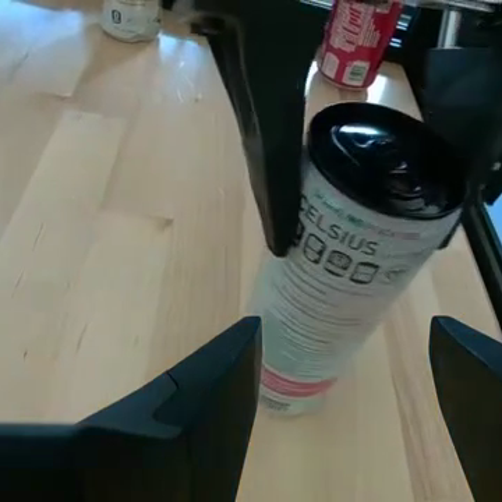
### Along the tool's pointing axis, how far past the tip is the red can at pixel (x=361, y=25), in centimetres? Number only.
37

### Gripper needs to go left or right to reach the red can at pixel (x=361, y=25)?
right

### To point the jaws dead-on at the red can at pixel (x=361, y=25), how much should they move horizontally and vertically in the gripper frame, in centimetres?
right: 4 and up: 11

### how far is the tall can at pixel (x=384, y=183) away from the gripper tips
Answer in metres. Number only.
0.05

